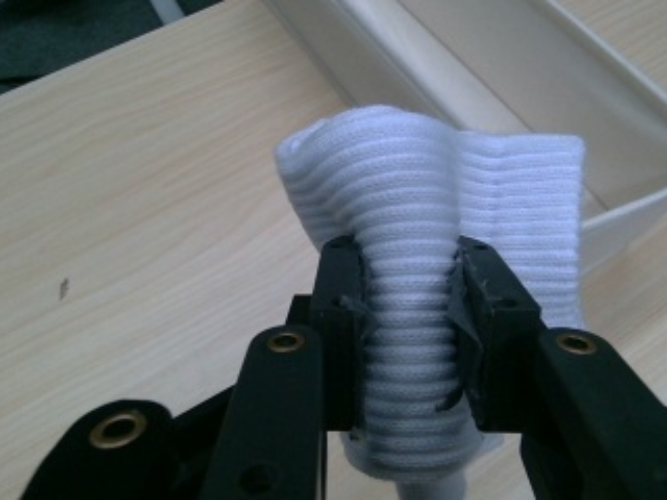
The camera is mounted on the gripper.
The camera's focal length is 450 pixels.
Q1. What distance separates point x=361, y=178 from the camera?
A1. 0.112 meters

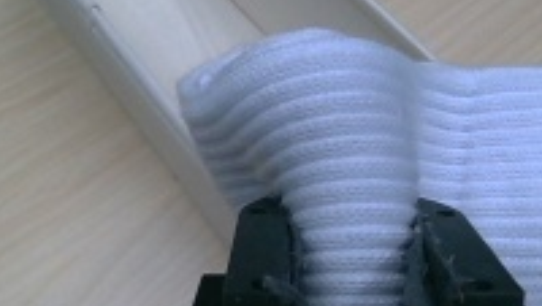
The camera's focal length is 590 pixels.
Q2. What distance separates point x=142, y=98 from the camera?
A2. 0.280 meters

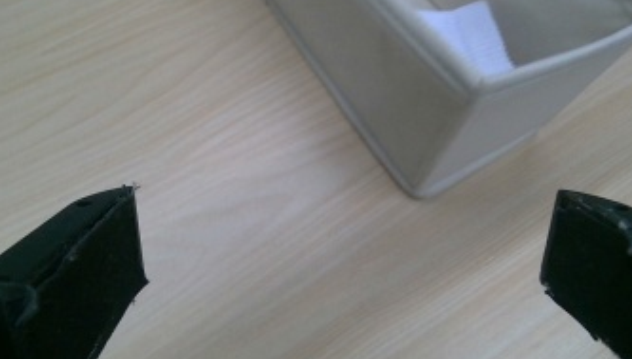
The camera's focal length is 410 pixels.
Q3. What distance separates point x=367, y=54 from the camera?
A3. 0.213 meters

